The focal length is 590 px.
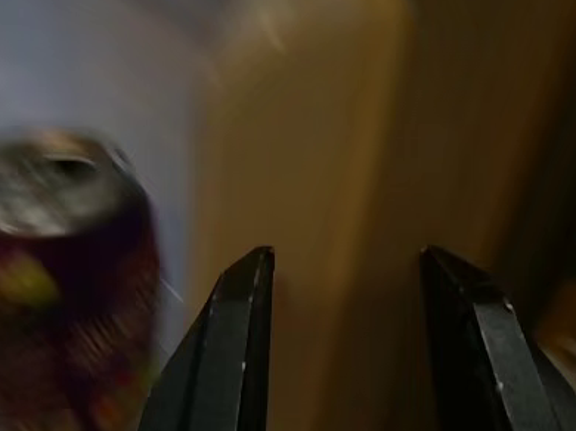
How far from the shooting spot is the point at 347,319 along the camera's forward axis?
11.4 centimetres

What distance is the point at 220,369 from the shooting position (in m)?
0.075

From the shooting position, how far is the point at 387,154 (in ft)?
0.339

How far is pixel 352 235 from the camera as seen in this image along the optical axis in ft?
0.351

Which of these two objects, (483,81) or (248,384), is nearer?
(248,384)

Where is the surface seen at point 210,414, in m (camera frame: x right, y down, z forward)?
(-0.009, 0.024, 0.071)

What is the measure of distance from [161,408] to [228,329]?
0.013 metres

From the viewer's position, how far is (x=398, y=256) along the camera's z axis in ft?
0.375

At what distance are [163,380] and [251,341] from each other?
0.012 metres

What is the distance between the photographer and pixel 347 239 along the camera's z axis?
0.353 ft

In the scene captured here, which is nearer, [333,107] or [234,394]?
[234,394]

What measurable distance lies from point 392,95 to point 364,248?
28mm

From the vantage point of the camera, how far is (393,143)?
0.103 metres

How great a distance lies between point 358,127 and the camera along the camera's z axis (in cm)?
10.2

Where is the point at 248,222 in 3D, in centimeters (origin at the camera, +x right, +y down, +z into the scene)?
(-0.7, 0.1, 11.3)
